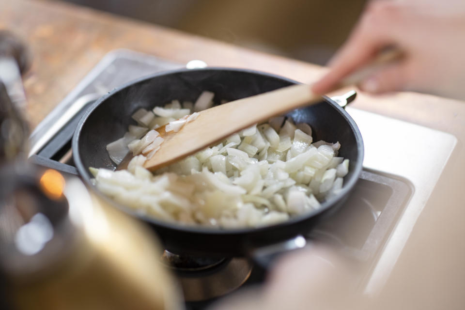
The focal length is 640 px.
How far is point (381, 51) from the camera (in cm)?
51.3
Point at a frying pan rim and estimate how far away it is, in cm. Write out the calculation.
Location: (207, 229)
Endpoints: (74, 151), (360, 173)
Size in pixels = √((360 − 74)² + (173 − 151)²) = 287 px
Actual size ≈ 21.5 cm
Depth = focal length × actual size ÷ size in pixels = 640 × 21.5 ÷ 287 = 47.9 cm
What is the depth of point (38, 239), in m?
0.41
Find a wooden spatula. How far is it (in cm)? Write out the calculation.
Location: (239, 117)
Endpoints: (117, 168), (398, 54)
Size in pixels = √((398 − 117)² + (168 − 54)²) = 303 px
Actual size ≈ 25.6 cm
Depth = focal length × actual size ÷ size in pixels = 640 × 25.6 ÷ 303 = 54.1 cm
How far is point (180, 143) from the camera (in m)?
0.55
